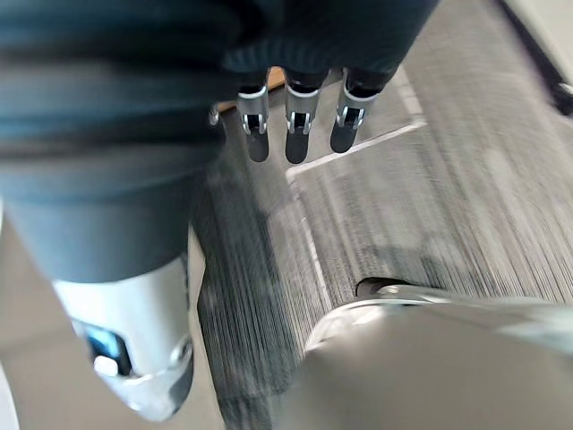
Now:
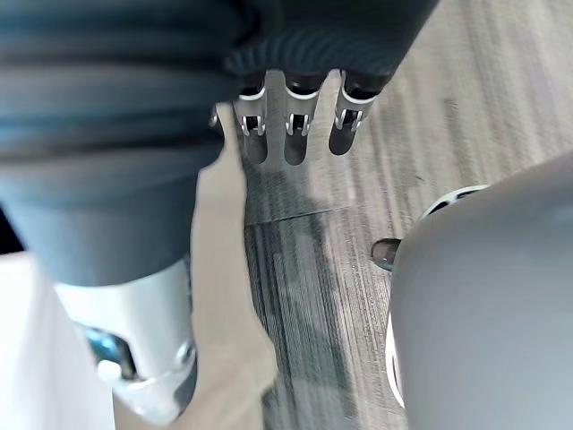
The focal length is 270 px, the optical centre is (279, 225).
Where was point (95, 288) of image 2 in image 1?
on the gripper
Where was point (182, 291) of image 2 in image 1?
on the gripper
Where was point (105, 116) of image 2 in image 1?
on the gripper
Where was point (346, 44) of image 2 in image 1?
on the gripper
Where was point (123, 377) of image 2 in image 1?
on the gripper
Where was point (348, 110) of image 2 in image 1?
on the gripper
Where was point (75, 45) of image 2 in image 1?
on the gripper
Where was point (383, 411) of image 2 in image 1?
out of view
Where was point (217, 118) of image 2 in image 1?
on the gripper
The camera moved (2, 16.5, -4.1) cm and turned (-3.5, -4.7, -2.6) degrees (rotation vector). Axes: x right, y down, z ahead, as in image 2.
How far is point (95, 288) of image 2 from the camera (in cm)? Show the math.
Same point in image 1: it moves with the camera, so can't triangulate
Estimated depth ≈ 6.0 cm
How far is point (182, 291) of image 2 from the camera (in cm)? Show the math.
Same point in image 1: it moves with the camera, so can't triangulate
Estimated depth ≈ 7.1 cm
